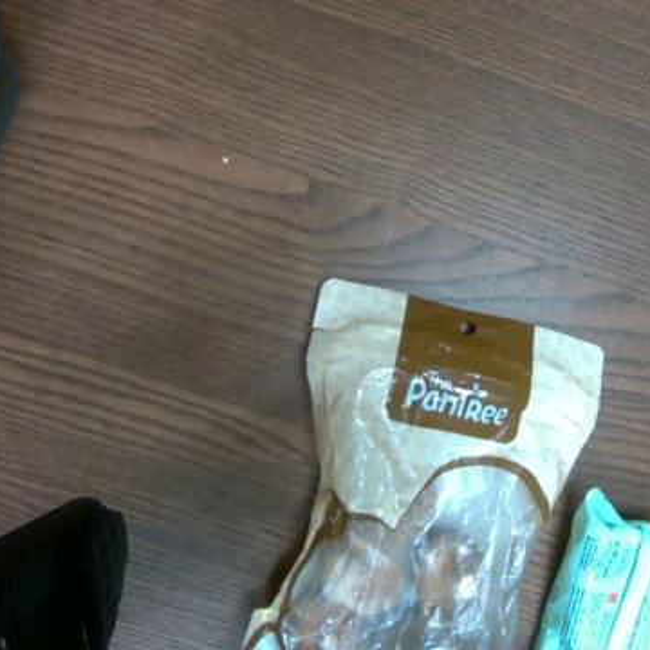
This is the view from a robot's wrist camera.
Getting the TCP in line with the teal packet takes 110 millimeters right and 182 millimeters down.
The TCP must translate sideways to align with the PanTree snack pouch seen at (x=457, y=390), by 30 millimeters right.
The fingertips would come level with the teal packet after a forward move of 127 millimeters.
Moving straight along its axis, the tool tip reaches the level of the PanTree snack pouch seen at (x=457, y=390) after 171 millimeters.
